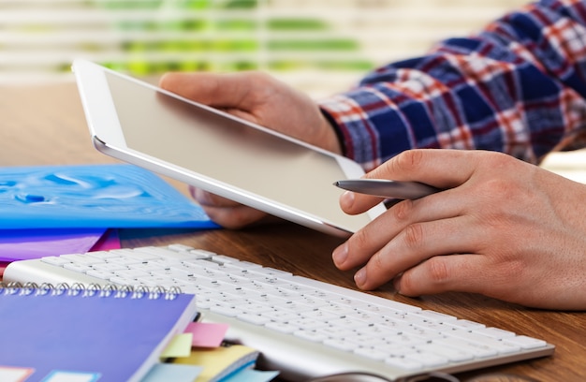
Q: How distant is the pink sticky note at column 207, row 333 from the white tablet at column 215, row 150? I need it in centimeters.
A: approximately 22.5 cm
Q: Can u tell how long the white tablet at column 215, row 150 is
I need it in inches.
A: approximately 7.6 in
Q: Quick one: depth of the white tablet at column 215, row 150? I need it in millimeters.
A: approximately 785 mm
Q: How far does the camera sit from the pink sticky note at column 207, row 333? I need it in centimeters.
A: approximately 57.8 cm
